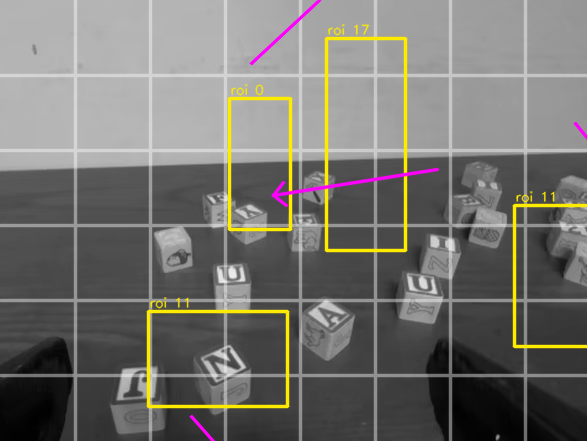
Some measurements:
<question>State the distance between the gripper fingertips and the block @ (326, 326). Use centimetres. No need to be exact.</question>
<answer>21</answer>
